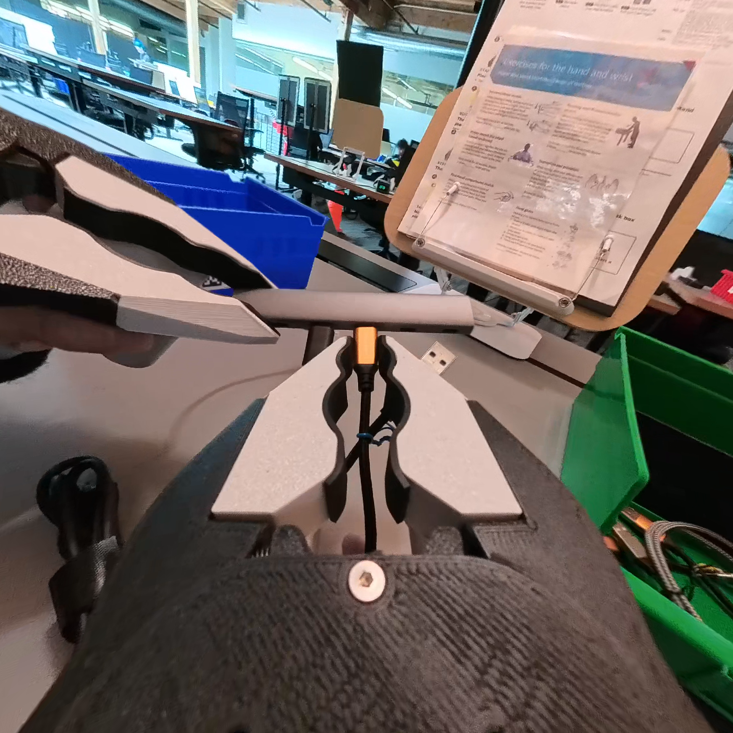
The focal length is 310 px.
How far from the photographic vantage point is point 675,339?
1527 mm

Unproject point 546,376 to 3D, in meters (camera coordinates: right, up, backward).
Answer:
(0.247, -0.014, -0.424)

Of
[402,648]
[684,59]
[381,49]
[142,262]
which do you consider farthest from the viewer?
[381,49]

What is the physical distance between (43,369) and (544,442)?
427 mm

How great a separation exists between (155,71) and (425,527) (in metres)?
6.560

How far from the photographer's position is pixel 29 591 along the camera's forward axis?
132 millimetres

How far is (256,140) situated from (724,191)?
7392 millimetres

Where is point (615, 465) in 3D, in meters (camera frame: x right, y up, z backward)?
(0.135, -0.054, -0.167)

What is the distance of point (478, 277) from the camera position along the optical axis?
396 mm

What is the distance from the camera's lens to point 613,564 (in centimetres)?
5.6

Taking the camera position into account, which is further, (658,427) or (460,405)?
(658,427)

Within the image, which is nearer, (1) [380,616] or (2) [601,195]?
(1) [380,616]

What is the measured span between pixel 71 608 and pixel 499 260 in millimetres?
447

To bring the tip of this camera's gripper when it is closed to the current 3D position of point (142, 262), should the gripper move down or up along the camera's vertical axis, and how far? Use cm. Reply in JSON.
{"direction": "up", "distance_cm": 3.6}

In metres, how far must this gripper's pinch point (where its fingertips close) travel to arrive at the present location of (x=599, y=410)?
0.218

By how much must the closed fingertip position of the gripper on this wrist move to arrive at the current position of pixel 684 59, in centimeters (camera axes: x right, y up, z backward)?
(34.7, 32.0, -18.3)

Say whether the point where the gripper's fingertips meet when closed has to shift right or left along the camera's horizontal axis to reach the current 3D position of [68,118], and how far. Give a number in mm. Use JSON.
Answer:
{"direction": "left", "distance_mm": 958}

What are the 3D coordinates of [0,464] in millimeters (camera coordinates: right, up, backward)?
(-200, -54, -169)

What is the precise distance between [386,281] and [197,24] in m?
7.433

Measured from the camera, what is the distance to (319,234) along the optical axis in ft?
1.334

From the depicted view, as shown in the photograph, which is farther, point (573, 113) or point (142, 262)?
point (573, 113)

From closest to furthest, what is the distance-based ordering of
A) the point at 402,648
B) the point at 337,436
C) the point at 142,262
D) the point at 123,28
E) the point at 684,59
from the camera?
the point at 402,648, the point at 337,436, the point at 142,262, the point at 684,59, the point at 123,28

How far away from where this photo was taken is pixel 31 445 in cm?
18.0

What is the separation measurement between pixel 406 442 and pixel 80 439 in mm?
220

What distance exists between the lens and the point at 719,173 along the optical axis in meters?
0.328

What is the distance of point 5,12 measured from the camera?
3888mm

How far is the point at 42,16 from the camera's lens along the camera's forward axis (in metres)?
4.141
